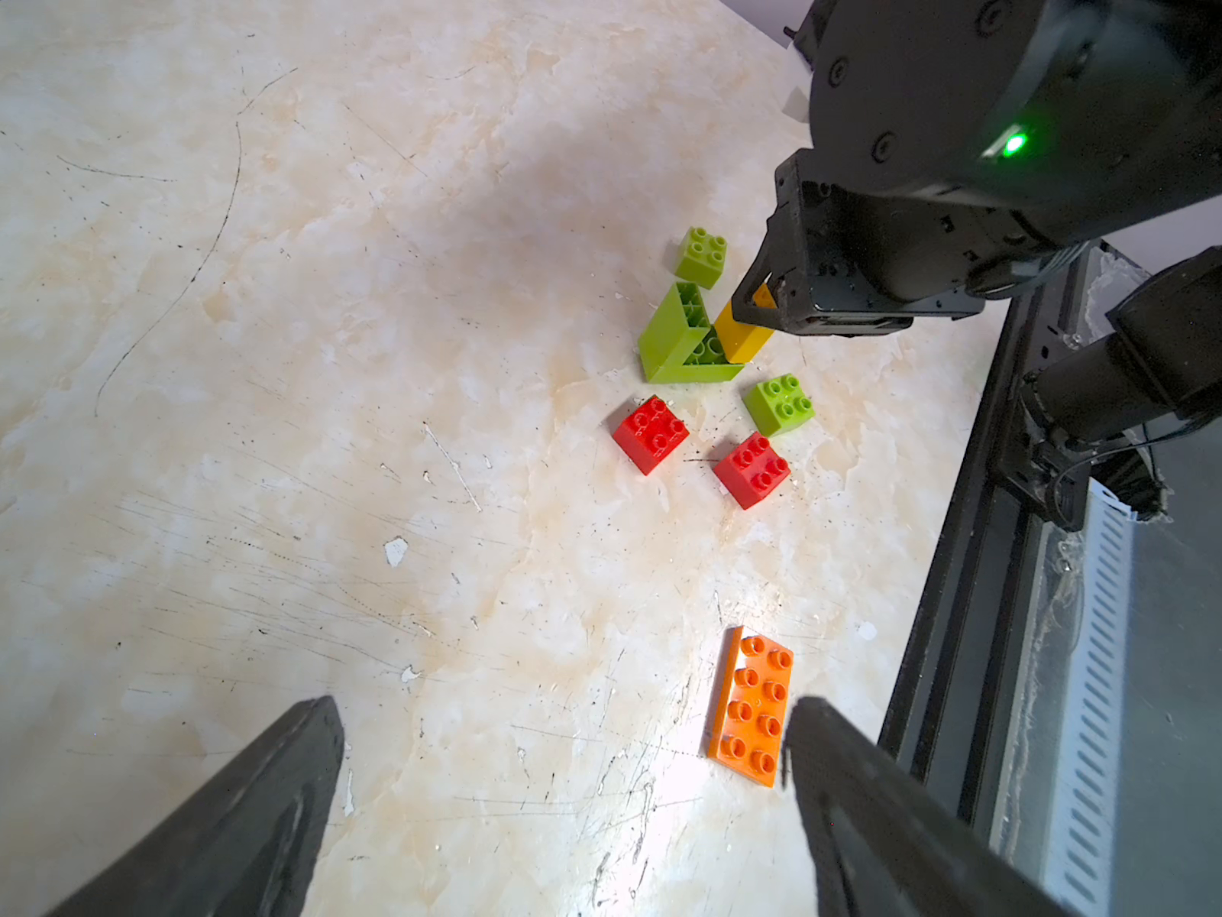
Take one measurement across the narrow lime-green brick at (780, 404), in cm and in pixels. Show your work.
True size ≈ 3.8 cm
Endpoints: (753, 418), (804, 392)
Apparent size = √((804 − 753)² + (418 − 392)²) = 57 px
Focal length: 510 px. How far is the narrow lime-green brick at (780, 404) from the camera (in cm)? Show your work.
Depth = focal length × true size ÷ apparent size = 510 × 3.8 ÷ 57 = 34.0 cm
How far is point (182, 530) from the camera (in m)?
0.24
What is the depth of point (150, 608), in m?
0.22
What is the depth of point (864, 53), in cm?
12.9
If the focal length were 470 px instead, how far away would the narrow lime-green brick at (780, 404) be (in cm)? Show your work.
Depth = focal length × true size ÷ apparent size = 470 × 3.8 ÷ 57 = 31.3 cm
